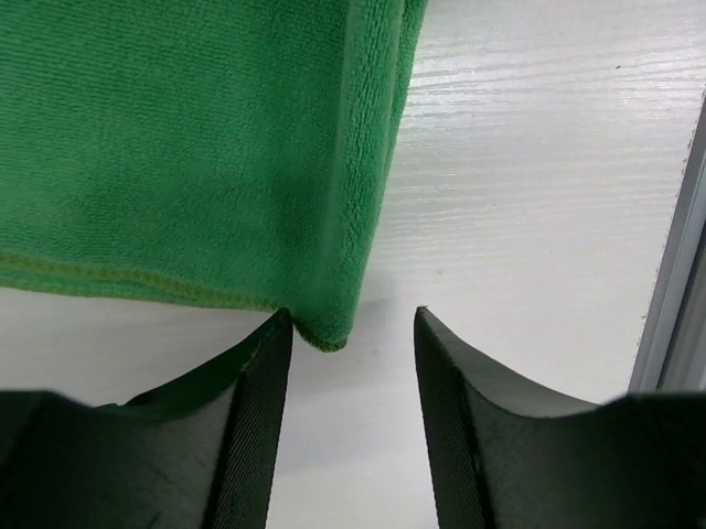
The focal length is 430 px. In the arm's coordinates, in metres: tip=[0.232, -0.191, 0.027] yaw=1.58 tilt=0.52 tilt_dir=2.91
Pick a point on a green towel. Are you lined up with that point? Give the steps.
Green towel: pixel (188, 143)
Going straight down, the gripper lands at: (351, 319)
Offset right in the image ≈ -0.049 m
Offset up in the image ≈ 0.059 m
Image right, in the arm's axes = (cos(yaw), sin(yaw)) = (cos(1.58), sin(1.58)) = (-0.009, 1.000)
Image up, in the arm's axes = (-sin(yaw), cos(yaw)) = (-1.000, -0.009)
Move = offset right × image right + offset up × image up = -0.049 × (-0.009, 1.000) + 0.059 × (-1.000, -0.009) = (-0.059, -0.050) m
New position = tip + move = (0.232, -0.191) + (-0.059, -0.050) = (0.173, -0.241) m
Length of the move = √((-0.059)² + (-0.050)²) = 0.077 m
Lined up (within 0.02 m)? 0.077 ≥ 0.02, so no
